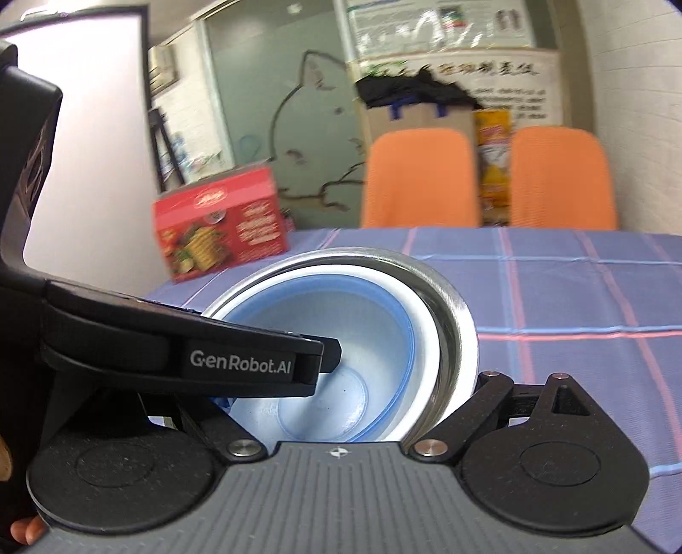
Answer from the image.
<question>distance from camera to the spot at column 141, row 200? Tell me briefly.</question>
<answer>Around 24.5 inches.</answer>
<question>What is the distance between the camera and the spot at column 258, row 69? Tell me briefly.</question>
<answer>Estimated at 52.6 inches.</answer>
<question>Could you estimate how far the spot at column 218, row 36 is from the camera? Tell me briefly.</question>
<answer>The spot at column 218, row 36 sits about 50.3 inches away.</answer>
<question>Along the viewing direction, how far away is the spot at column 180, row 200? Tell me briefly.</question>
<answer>Roughly 19.0 inches.</answer>
